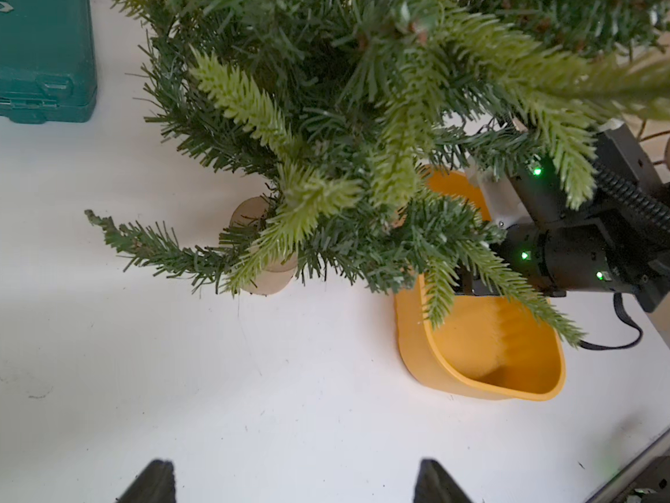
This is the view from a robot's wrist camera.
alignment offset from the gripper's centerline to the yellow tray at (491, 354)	right: 22 centimetres, then down: 20 centimetres
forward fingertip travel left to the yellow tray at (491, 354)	28 centimetres
